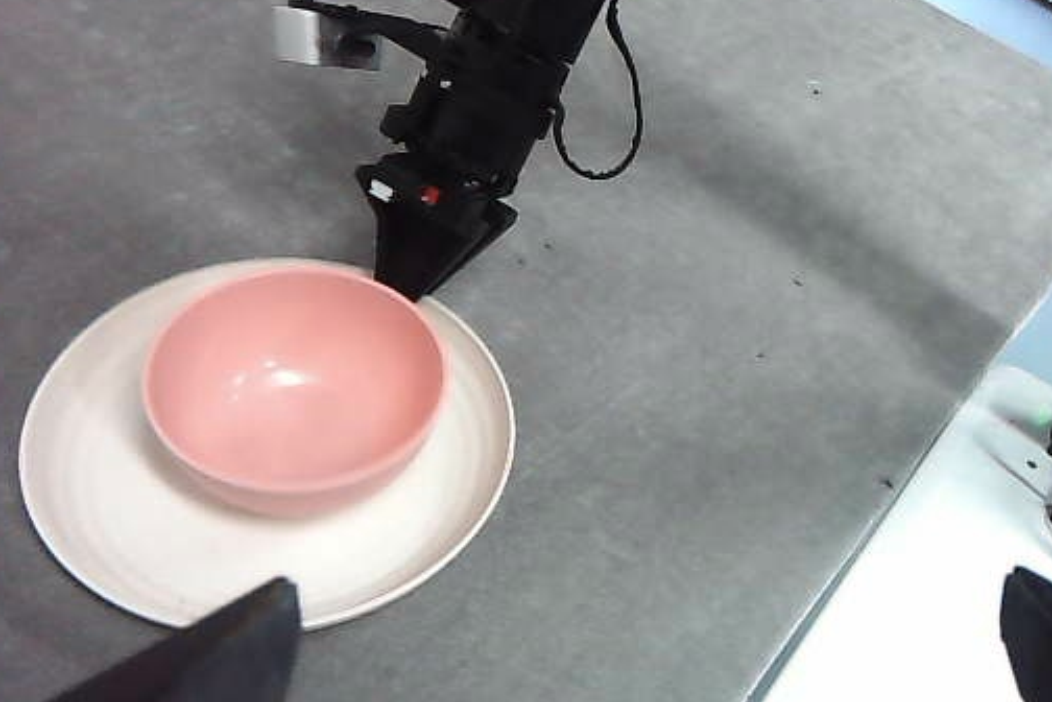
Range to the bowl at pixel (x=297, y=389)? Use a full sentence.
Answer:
The range from the camera to the bowl at pixel (x=297, y=389) is 46.7 centimetres.
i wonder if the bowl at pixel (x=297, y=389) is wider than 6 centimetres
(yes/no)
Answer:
Yes.
